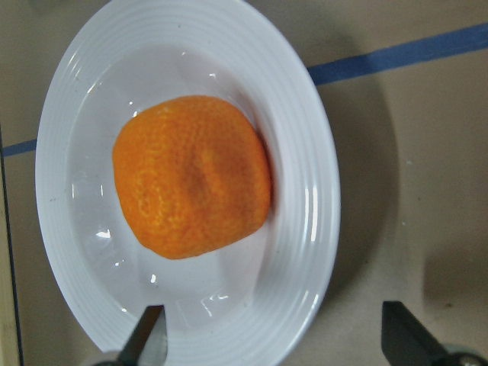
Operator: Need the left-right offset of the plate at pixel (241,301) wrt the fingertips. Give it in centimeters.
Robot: left by 1.4 cm
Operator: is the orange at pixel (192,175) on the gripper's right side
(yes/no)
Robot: no
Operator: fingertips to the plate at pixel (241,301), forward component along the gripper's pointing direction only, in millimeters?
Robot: approx. 23 mm
